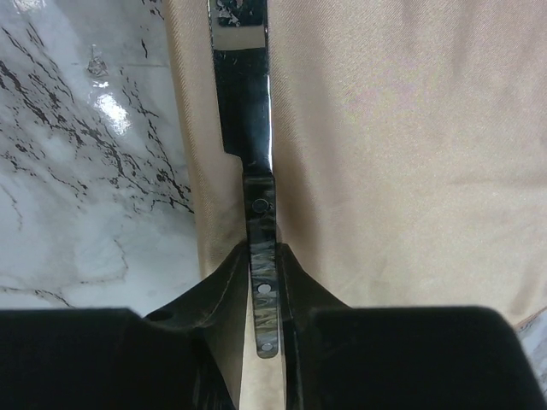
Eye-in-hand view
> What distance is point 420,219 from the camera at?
It's about 16.5 cm away.
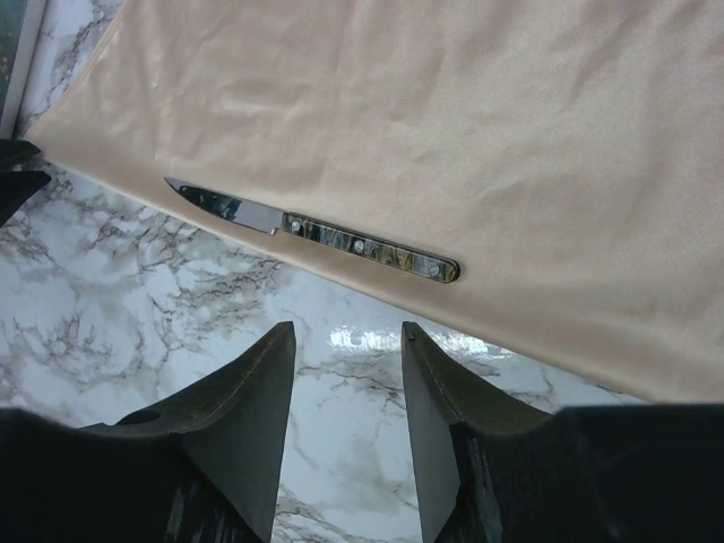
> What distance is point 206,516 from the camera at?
It's about 6.9 cm away.
